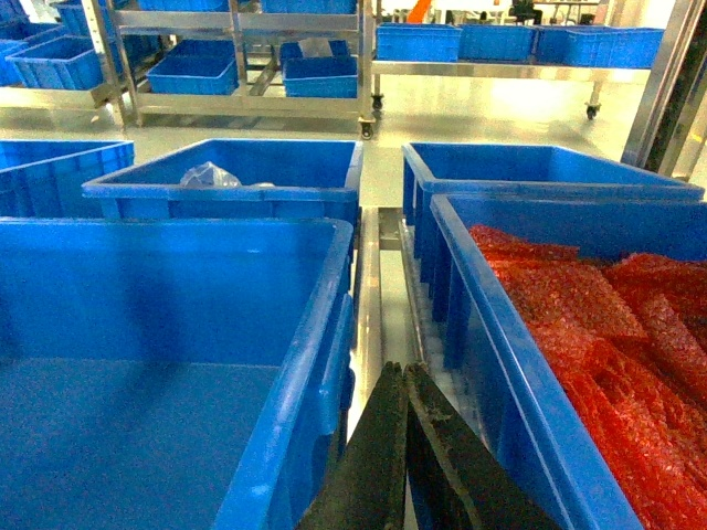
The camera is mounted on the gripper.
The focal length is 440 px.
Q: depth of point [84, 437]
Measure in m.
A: 0.39
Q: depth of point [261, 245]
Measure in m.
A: 0.40
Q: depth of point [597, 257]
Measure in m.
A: 0.55
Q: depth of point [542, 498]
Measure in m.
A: 0.20
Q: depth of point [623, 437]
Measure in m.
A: 0.25
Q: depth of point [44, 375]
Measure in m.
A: 0.45
